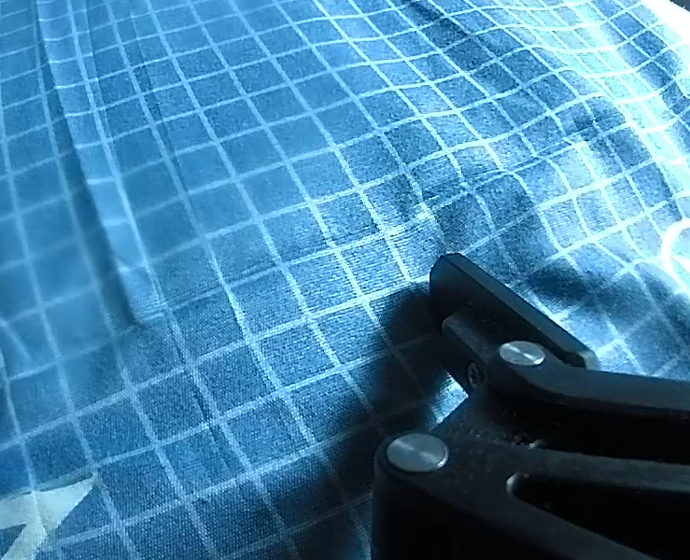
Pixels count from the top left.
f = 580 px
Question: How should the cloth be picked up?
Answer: Pinch a raised fold gently between the jaws and lift slowly.

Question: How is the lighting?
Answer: Bluish and uneven, overly bright at upper right

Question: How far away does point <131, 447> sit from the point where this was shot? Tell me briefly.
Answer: Estimated at 10.9 centimeters.

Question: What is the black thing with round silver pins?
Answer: A robot gripper

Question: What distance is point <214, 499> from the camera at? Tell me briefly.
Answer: The camera is 10.7 centimeters from point <214, 499>.

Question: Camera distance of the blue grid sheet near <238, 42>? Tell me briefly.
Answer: 17.5 centimeters or so.

